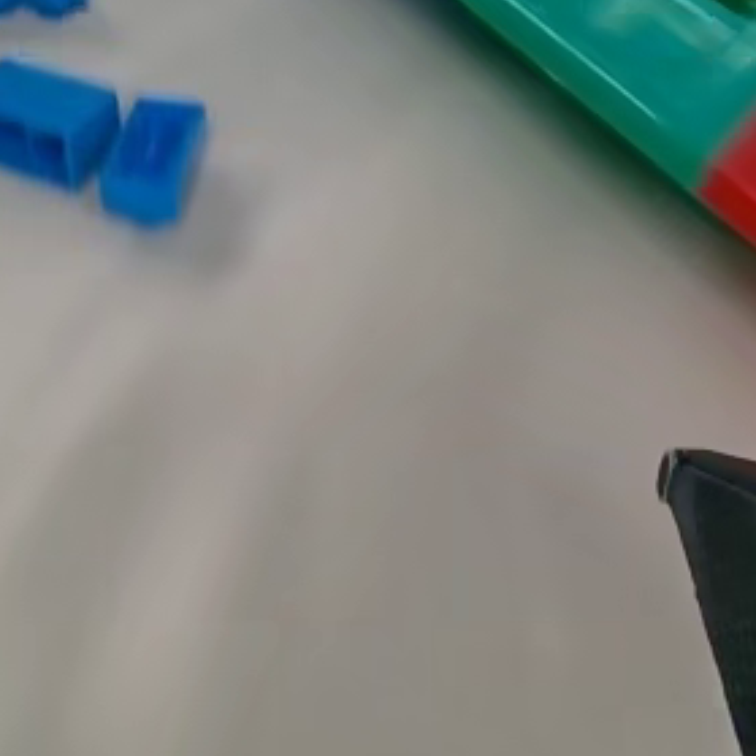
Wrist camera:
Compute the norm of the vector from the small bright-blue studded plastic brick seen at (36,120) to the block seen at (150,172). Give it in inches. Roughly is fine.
1 inch

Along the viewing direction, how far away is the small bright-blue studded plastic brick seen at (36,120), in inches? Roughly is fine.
8 inches

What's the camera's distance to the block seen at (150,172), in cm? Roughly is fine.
21 centimetres

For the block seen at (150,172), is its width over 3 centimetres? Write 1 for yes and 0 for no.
0

